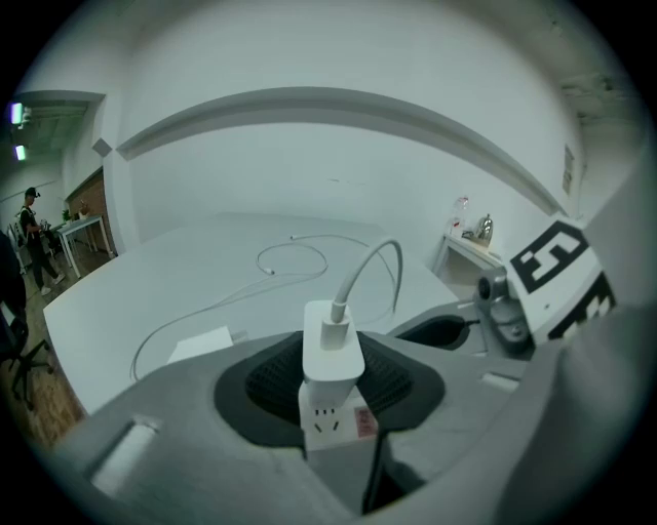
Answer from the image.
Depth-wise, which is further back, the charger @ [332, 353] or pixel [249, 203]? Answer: pixel [249, 203]
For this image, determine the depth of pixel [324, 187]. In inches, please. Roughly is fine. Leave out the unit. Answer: 37
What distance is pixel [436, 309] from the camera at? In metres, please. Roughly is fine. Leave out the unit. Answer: 0.14
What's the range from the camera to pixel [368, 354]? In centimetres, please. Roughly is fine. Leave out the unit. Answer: 8
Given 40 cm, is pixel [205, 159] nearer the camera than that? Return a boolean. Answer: false
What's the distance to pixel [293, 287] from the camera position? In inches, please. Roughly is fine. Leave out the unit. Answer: 12
